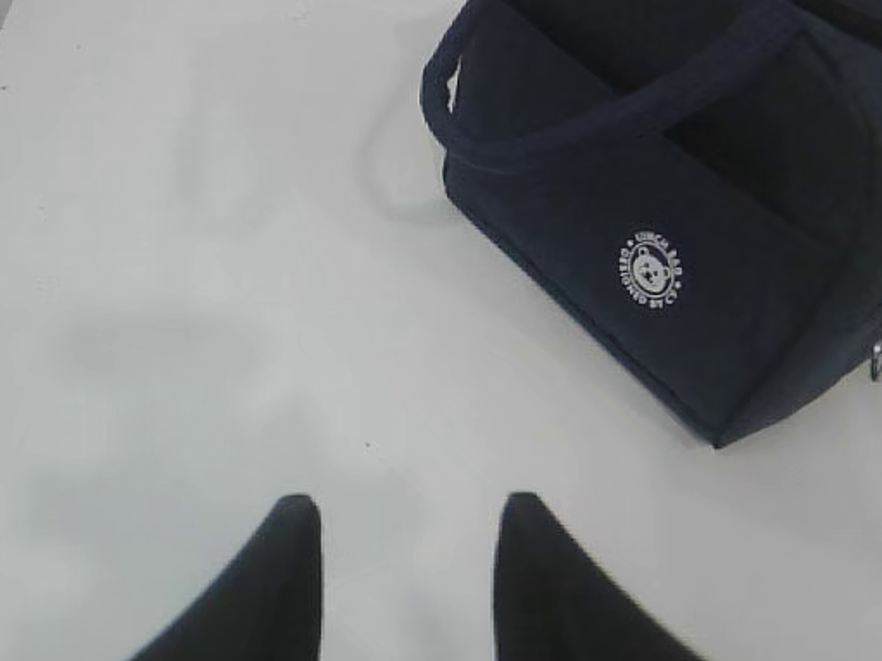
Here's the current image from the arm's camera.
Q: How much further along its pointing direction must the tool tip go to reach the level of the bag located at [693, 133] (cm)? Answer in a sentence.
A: Along the gripper's pointing direction, the bag located at [693, 133] lies ahead of the fingertips by 22.6 centimeters.
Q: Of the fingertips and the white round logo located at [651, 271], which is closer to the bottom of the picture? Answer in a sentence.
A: The fingertips are closer to the bottom edge than the white round logo located at [651, 271].
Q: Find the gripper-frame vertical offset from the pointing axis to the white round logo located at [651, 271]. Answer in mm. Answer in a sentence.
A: The gripper's vertical error to the white round logo located at [651, 271], expressed in its own frame, is 33 millimeters down.
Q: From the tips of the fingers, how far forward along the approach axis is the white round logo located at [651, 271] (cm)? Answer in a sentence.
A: For the fingertips to be even with the white round logo located at [651, 271], the arm must advance 25.6 centimeters.
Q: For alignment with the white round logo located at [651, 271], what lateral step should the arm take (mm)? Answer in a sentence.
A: The sideways correction needed to align the end effector with the white round logo located at [651, 271] is 108 millimeters right.
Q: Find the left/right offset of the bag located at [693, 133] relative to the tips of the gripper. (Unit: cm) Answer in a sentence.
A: Measured left/right from the fingertips, the bag located at [693, 133] sits 10.8 centimeters right.
